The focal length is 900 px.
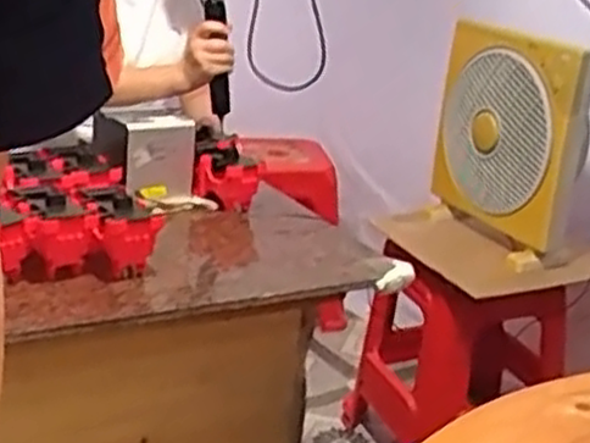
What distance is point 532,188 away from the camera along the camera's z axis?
163.9cm

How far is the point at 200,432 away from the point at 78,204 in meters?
0.368

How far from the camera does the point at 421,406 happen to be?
177.3 centimetres

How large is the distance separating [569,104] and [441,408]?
0.615m

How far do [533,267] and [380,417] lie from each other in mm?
465

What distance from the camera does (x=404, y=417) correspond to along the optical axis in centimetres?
181.1

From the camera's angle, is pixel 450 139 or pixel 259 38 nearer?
pixel 259 38

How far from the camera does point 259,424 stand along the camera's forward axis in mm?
1317

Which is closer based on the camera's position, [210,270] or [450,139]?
[210,270]

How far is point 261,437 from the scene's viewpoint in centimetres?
133.4

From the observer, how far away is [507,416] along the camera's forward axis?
2.740 feet

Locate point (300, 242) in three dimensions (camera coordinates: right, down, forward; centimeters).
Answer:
(0.9, 3.2, 138.6)

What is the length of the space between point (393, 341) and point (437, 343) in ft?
0.648

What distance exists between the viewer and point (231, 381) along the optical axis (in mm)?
1281

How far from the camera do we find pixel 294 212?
1502 mm

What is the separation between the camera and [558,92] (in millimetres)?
1592

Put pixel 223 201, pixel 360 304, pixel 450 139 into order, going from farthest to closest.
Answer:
pixel 360 304
pixel 450 139
pixel 223 201

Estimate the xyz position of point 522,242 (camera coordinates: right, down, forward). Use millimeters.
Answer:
(428, 39, 1676)

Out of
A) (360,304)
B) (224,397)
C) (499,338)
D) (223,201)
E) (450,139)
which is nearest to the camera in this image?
(224,397)

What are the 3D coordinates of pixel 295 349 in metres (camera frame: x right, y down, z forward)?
(0.001, 0.186, 1.308)

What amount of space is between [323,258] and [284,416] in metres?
0.243

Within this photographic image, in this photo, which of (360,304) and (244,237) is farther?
(360,304)

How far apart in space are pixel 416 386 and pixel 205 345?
674mm
